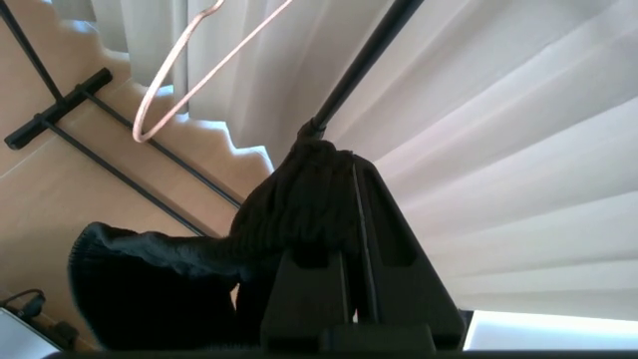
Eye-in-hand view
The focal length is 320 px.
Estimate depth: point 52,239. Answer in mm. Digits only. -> 935
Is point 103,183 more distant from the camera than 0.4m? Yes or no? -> Yes.
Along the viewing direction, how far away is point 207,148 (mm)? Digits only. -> 1186
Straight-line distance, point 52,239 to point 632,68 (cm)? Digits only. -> 134.2
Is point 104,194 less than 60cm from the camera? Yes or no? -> No.
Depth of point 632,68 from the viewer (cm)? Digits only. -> 42.3
